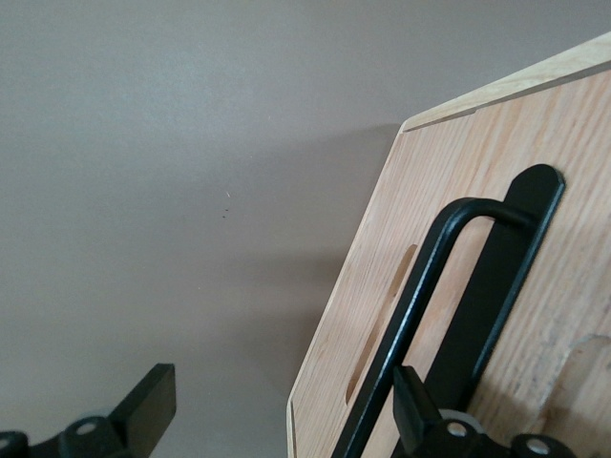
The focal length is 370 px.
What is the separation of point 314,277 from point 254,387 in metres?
0.145

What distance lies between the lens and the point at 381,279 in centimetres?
27.7

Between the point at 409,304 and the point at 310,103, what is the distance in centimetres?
28.3

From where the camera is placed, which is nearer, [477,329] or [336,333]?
[477,329]

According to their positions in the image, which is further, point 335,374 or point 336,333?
point 336,333

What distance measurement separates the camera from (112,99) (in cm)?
35.1

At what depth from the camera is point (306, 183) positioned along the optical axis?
38.4cm

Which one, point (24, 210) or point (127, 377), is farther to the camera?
point (127, 377)

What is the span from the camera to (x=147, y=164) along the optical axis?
1.195 ft

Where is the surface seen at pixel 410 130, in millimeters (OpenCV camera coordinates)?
(95, -96, 342)

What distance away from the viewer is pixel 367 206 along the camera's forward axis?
393mm

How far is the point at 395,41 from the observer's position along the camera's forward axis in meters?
0.368

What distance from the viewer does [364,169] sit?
38.7cm

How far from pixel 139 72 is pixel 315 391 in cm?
34.0

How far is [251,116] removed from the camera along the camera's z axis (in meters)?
0.367

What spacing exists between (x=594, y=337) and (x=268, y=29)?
35.8 centimetres

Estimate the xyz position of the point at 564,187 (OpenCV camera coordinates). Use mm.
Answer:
(90, -17, 130)
